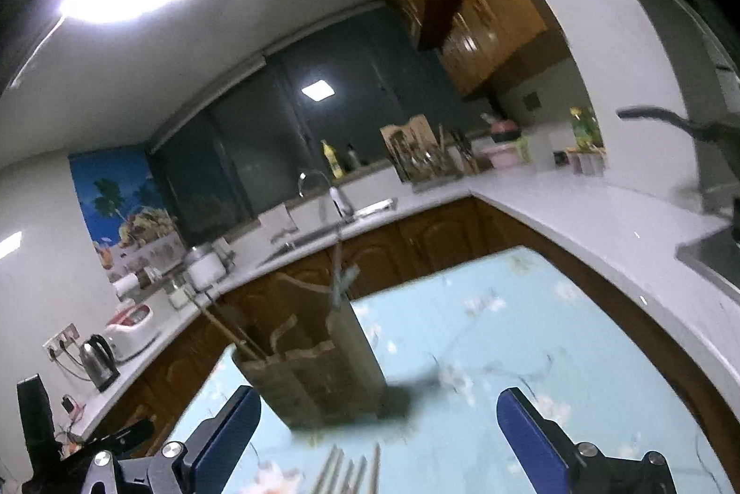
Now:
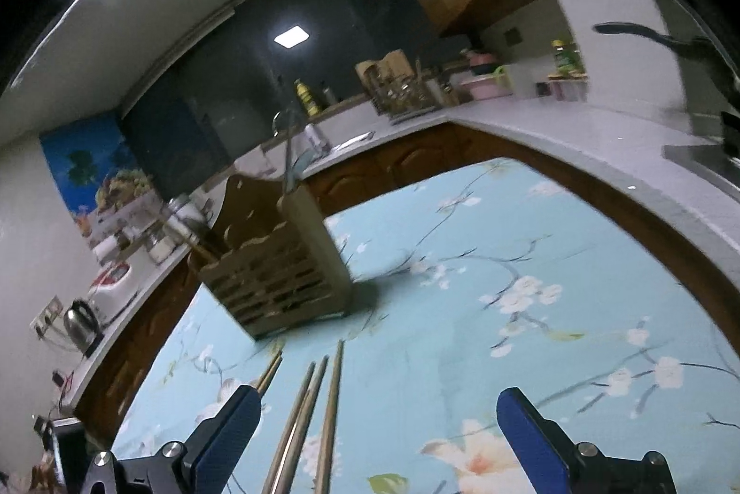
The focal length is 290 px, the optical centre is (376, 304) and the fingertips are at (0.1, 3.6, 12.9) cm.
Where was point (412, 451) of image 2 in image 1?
out of view
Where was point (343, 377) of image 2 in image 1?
[381, 477]
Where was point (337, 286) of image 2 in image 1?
[374, 393]
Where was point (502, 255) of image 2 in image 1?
[523, 371]
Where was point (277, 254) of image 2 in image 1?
[321, 365]
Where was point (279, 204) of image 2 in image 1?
[328, 325]
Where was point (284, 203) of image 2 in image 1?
[333, 324]
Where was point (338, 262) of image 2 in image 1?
[375, 370]
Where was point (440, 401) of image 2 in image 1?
out of view
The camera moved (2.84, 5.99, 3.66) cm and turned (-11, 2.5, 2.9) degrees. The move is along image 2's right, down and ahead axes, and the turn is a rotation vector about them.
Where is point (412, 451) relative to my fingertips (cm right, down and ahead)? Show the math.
Match in image 1: out of view, so can't triangulate
Depth by eye ≈ 16.6 cm
Right of the camera ≈ 2.3 cm
Down from the camera ≈ 9.3 cm
Offset = (right, down, depth) - fingertips = (2.3, 9.3, 16.6) - (0.1, 3.6, 12.9) = (2.2, 5.7, 3.7) cm
Between the fingers? no
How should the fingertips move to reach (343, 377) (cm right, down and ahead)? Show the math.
Match in image 1: (381, 477)
Lens distortion: too large to triangulate
Depth by eye ≈ 24.1 cm
Right of the camera = (x - centre x) × depth / focal length = (343 - 376) × 24.1 / 290 = -2.7 cm
Down from the camera = (y - centre y) × depth / focal length = (377 - 304) × 24.1 / 290 = 6.1 cm
Offset = (right, down, depth) - fingertips = (-2.7, 6.1, 24.1) - (0.1, 3.6, 12.9) = (-2.8, 2.5, 11.2) cm
Between the fingers? no
